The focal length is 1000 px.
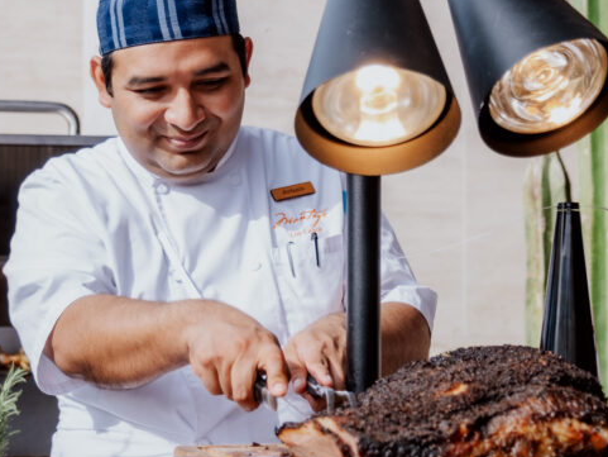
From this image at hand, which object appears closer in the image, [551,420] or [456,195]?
[551,420]

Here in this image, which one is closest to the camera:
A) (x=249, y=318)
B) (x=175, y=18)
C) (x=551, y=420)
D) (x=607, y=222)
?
(x=551, y=420)

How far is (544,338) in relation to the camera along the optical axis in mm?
1285

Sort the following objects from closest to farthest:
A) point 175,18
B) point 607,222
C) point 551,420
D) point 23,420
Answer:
1. point 551,420
2. point 175,18
3. point 607,222
4. point 23,420

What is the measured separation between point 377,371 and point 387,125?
0.94ft

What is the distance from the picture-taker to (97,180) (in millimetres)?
1862

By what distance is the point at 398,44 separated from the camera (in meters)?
0.92

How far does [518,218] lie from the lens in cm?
350

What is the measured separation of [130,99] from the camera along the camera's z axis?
66.6 inches

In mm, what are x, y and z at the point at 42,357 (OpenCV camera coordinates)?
(-411, 202, 1567)

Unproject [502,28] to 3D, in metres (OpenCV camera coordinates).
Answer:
(0.19, -0.19, 0.96)

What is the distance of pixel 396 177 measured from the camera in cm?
334

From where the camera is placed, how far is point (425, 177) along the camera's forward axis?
3382 mm

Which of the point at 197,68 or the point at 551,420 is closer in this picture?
the point at 551,420

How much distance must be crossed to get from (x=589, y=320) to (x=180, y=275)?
814 millimetres

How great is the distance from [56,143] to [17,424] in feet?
3.04

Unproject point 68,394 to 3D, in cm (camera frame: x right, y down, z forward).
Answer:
(-41, 29, 175)

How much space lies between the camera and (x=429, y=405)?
1012 millimetres

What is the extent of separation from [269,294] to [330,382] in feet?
1.99

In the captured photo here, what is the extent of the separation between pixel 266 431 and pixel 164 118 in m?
0.58

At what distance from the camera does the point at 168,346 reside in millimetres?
1372

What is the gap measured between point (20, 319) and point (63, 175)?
0.34m

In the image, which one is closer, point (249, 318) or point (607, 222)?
point (249, 318)
